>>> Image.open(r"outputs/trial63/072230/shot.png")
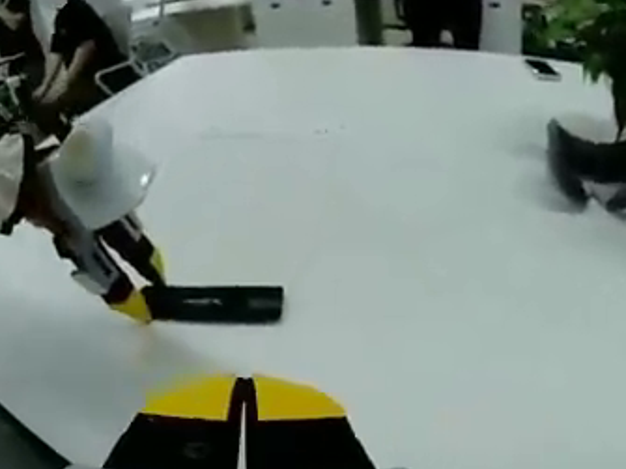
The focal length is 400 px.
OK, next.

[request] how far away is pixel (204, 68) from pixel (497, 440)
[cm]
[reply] 110.2
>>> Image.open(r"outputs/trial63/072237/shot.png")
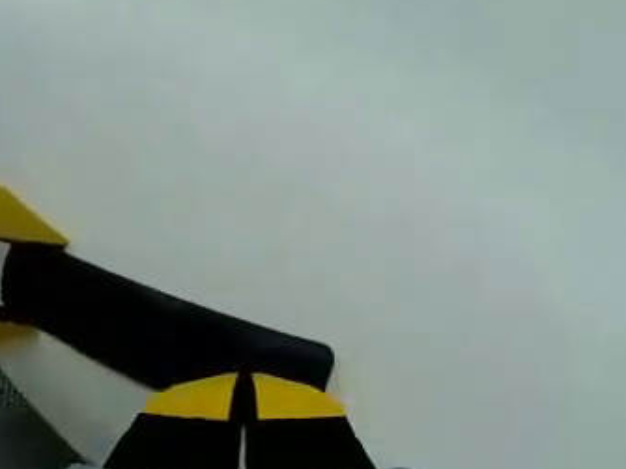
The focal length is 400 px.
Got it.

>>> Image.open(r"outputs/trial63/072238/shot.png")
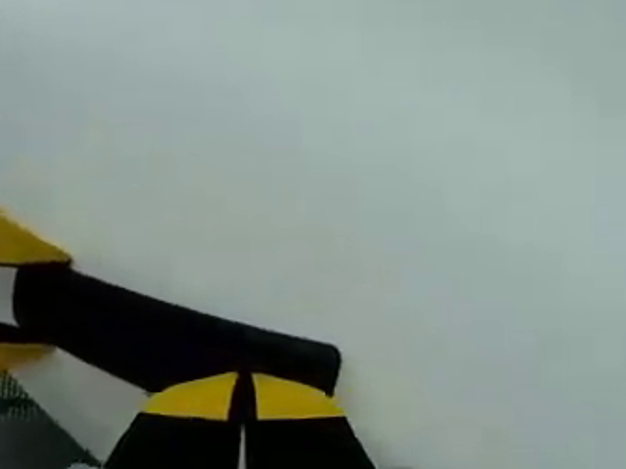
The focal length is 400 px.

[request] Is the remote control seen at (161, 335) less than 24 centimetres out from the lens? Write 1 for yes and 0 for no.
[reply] 1
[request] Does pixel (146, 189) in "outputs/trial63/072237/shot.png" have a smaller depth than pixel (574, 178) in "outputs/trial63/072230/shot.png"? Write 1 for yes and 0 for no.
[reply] 1
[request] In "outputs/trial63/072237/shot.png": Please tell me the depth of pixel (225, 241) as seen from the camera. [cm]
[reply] 15.0
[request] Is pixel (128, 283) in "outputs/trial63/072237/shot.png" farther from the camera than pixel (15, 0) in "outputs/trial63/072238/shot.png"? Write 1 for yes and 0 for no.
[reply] 0
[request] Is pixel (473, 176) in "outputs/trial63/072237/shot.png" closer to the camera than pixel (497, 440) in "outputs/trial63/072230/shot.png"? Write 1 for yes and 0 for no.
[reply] 1
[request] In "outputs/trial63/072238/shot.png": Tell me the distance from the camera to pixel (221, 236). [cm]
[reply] 14.8
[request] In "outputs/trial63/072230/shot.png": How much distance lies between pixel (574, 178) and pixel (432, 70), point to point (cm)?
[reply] 53.6
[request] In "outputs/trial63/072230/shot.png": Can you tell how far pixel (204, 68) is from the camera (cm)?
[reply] 102.9
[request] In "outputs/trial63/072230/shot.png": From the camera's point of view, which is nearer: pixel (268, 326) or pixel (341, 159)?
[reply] pixel (268, 326)
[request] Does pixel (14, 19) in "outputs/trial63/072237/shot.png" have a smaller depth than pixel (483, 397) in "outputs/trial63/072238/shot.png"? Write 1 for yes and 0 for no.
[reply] 0
